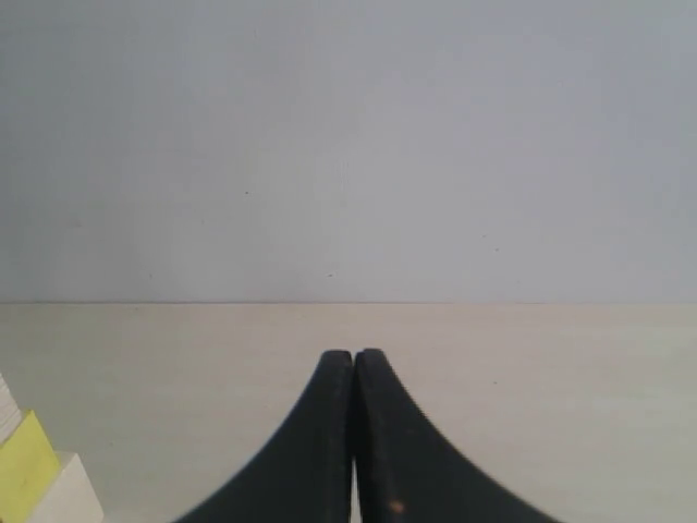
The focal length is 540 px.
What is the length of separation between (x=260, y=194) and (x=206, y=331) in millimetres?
192

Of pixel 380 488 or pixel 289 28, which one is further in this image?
pixel 289 28

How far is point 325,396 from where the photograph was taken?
3.71 inches

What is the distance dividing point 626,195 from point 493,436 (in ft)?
1.016

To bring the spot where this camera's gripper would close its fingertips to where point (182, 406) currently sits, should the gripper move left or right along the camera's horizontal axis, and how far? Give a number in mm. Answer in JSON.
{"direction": "left", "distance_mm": 177}

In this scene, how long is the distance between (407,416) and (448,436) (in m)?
0.464

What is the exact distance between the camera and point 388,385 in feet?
0.322

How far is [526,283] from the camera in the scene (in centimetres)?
68.2

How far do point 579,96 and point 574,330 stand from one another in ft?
0.882

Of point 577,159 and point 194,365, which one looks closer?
point 577,159

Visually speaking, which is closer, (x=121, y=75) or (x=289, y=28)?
(x=289, y=28)

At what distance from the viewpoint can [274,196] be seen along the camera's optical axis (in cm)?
66.0

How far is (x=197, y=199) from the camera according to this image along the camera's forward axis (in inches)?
26.55

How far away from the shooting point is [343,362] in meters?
0.108

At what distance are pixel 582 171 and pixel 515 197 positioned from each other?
0.245ft

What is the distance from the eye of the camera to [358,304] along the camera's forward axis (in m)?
0.717

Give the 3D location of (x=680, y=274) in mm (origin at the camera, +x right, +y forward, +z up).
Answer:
(399, 650, -40)

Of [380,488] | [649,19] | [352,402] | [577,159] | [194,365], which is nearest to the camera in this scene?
[380,488]

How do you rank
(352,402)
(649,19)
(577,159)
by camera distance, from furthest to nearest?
1. (577,159)
2. (649,19)
3. (352,402)

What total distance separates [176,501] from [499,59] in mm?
519

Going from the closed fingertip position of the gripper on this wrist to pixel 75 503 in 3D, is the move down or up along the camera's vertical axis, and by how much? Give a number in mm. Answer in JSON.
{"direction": "down", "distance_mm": 177}

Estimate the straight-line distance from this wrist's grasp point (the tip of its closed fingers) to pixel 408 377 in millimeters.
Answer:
487

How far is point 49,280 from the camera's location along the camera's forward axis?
30.14 inches

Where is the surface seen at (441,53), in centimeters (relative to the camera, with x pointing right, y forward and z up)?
(9.7, 55.4, 19.2)

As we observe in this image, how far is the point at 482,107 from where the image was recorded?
1.892 ft

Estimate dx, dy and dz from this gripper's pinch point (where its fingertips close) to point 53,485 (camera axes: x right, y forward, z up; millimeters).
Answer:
(-222, 286, -150)

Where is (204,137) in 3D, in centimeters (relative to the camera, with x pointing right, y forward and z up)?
(-16.8, 63.2, 12.0)
